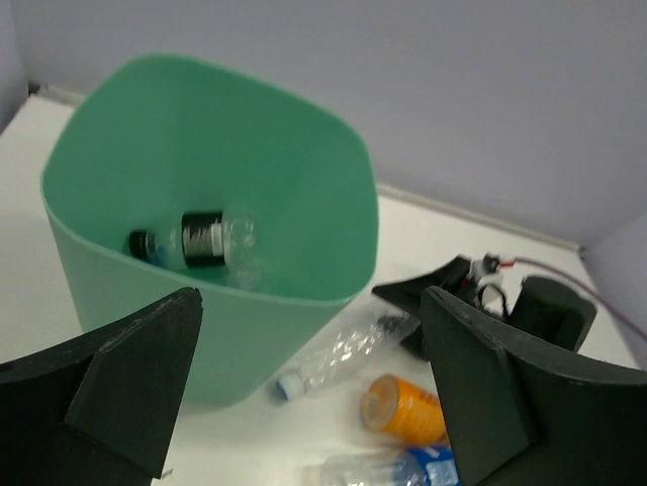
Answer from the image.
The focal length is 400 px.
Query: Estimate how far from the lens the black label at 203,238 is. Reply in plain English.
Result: Roughly 411mm from the viewpoint.
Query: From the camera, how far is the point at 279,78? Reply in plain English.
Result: About 610mm from the camera.
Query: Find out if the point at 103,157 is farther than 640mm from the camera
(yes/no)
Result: No.
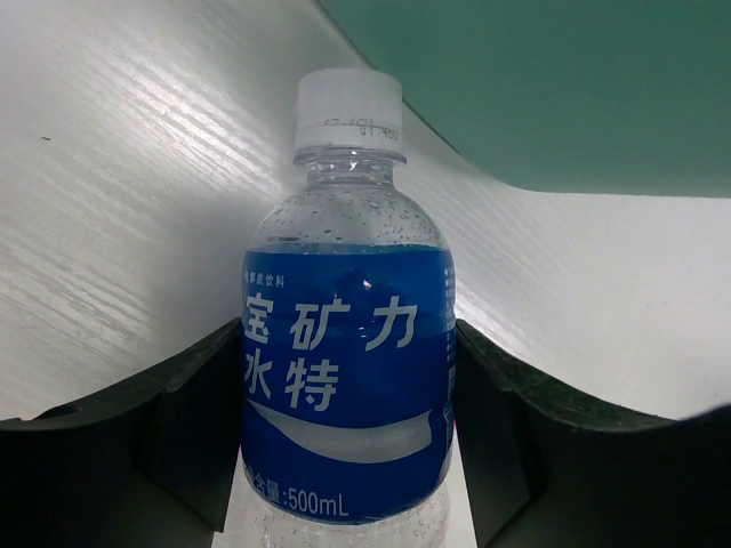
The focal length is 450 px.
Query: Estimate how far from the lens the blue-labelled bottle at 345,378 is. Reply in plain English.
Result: Roughly 101mm from the viewpoint.
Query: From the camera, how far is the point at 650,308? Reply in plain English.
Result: About 223mm from the camera.
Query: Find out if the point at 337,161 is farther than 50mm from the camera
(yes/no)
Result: Yes.
